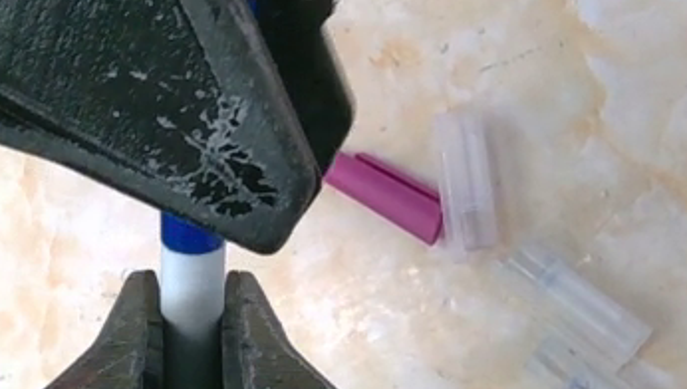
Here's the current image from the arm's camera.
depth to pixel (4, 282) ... 31.0 cm
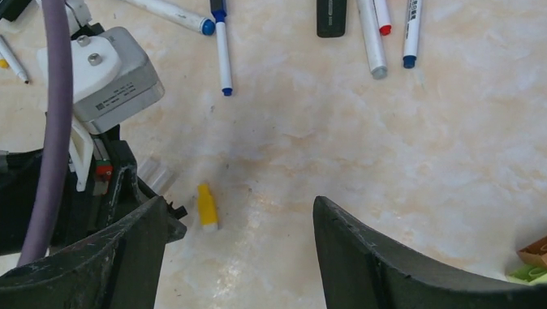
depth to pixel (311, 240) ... 28.8 cm
